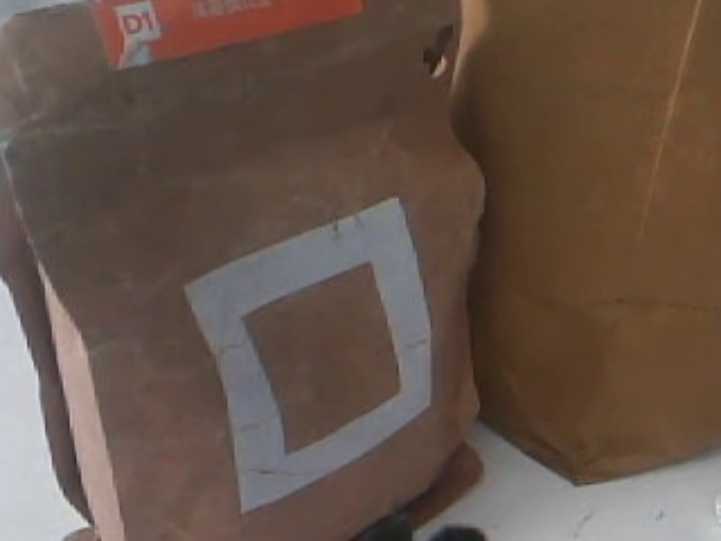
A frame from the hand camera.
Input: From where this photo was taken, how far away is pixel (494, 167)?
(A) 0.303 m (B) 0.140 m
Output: (A) 0.303 m
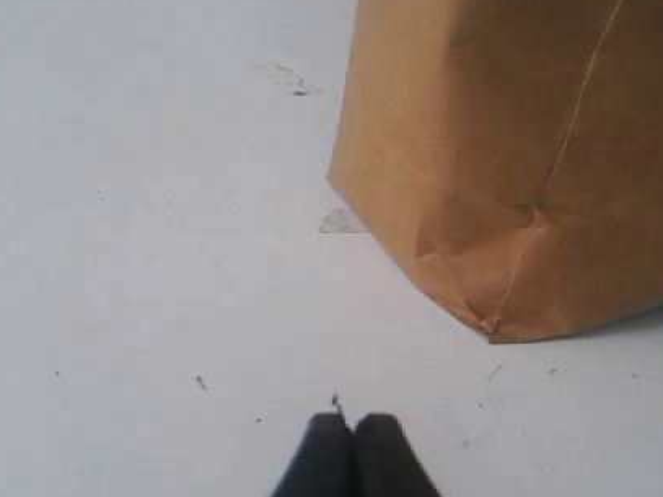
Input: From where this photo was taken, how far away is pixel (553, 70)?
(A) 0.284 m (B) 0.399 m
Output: (A) 0.284 m
